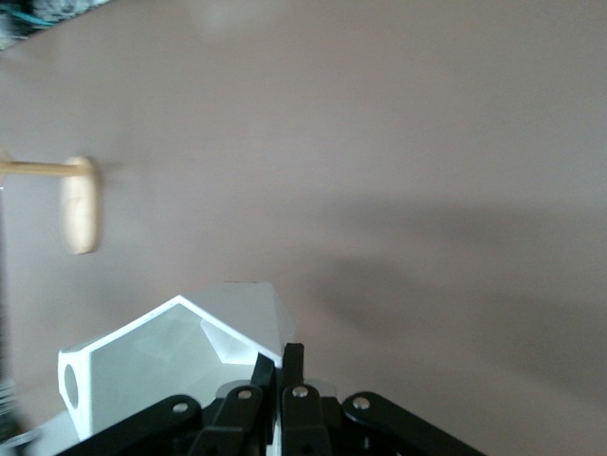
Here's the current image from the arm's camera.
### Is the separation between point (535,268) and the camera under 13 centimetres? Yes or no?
no

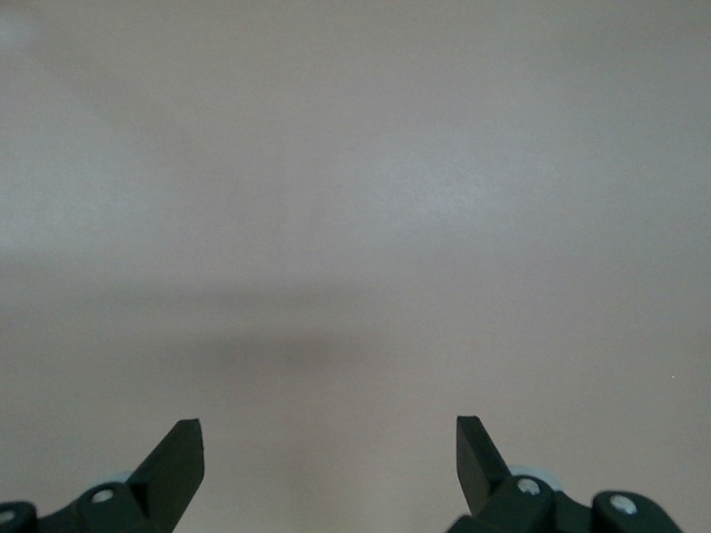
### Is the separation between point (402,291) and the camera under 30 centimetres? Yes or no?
no

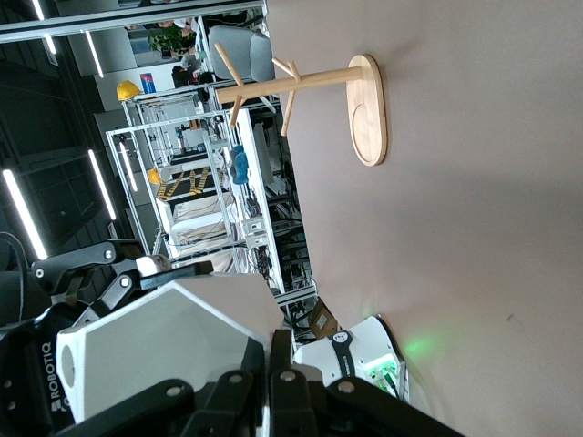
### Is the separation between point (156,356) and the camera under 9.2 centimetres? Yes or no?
no

